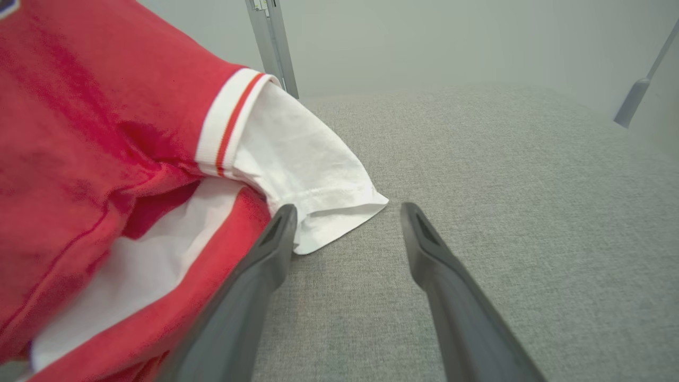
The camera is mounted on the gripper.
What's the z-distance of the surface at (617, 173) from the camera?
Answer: 21.4 cm
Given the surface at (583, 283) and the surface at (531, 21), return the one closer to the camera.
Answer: The surface at (583, 283)
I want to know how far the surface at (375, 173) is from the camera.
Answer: 23.3 cm
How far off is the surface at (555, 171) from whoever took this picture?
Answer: 22.0 cm
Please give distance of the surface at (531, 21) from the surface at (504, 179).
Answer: 56.2 cm
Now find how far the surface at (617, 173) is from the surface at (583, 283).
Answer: 13.4 cm
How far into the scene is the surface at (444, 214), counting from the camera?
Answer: 19.3 cm
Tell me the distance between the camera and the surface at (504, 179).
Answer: 21.6 cm
